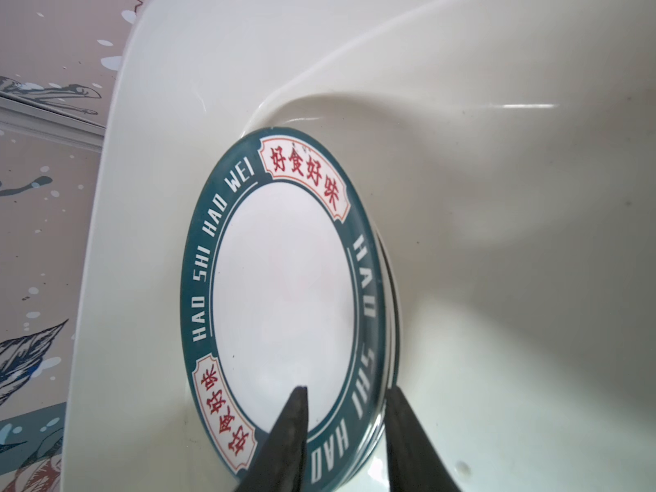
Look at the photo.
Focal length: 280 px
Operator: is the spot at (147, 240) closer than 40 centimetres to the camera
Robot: yep
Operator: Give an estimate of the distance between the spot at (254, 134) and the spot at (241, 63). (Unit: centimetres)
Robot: 3.5
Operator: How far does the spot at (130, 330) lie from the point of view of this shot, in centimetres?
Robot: 21.9
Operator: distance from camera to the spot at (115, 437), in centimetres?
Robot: 21.9
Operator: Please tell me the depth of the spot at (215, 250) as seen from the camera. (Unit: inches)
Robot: 8.0
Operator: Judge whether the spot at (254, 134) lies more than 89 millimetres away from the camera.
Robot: yep
